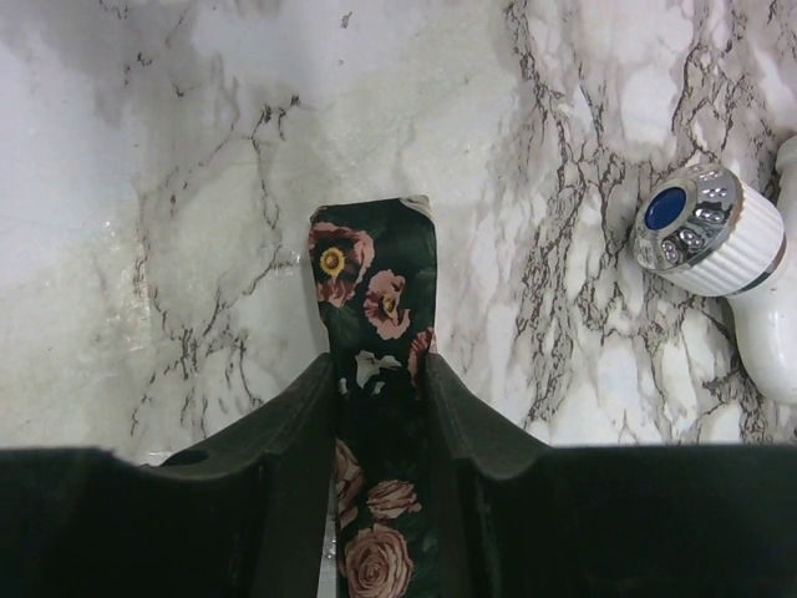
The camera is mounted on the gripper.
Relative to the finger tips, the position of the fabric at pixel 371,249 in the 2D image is higher.
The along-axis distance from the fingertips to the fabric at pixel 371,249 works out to 17 millimetres.
